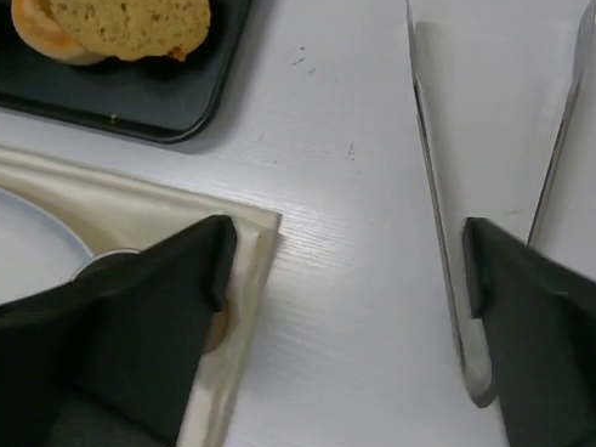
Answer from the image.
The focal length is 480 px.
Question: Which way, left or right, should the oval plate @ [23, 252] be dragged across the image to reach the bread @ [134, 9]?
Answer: right

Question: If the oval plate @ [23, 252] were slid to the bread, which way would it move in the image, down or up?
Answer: up

